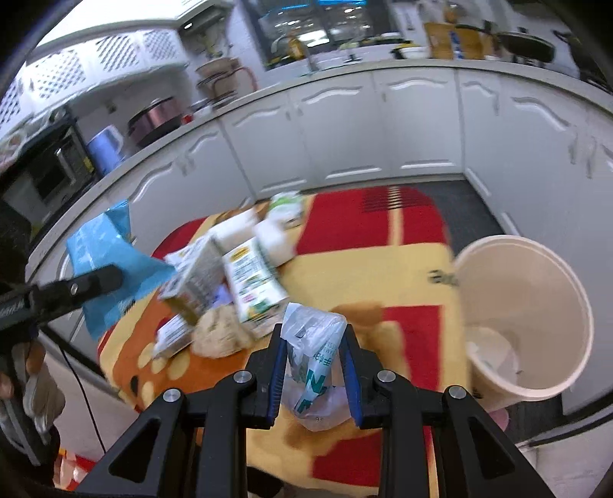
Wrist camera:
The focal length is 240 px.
What distance is the spot at pixel (486, 194) from the camera at in centimeters? A rough figure will do.

87 cm

What distance is the spot at pixel (270, 167) from the camera at in centimeters? A rough figure will do.

138 cm

What distance is the spot at pixel (283, 94) from the camera at in centimeters? A rough figure will do.

100 cm

What distance is the spot at pixel (174, 391) from the camera at in centimeters? A rough figure will do.

7 cm

